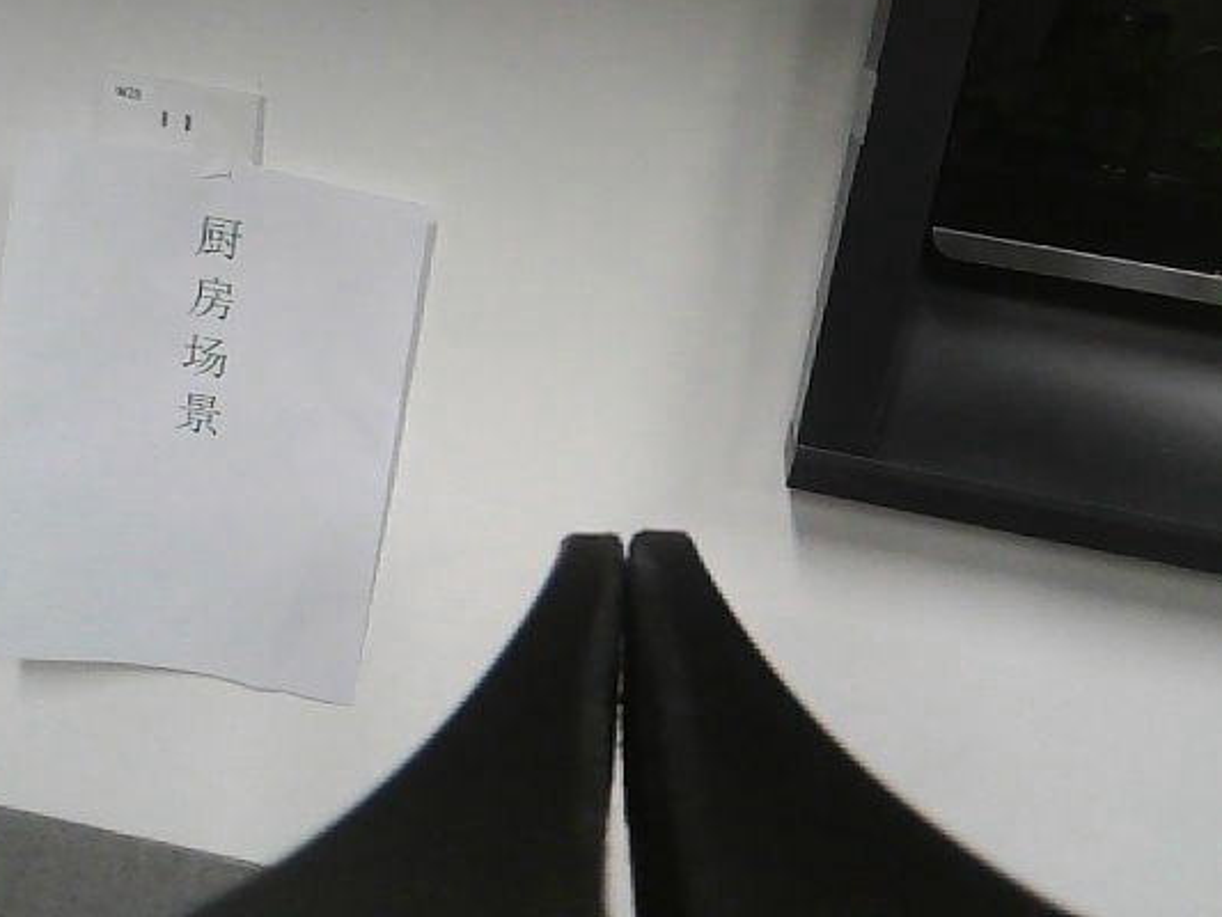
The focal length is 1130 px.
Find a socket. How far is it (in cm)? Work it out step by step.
Position in the image: (154, 113)
Edge pixels: (100, 104), (261, 129)
Size in the image = √((261 - 100)² + (129 - 104)²) = 163 px
Physical size ≈ 8.4 cm
Depth = focal length × physical size / size in the image = 1130 × 8.4 / 163 = 58.2 cm
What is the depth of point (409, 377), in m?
0.60
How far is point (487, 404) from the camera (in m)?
0.60
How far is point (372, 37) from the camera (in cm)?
56.7
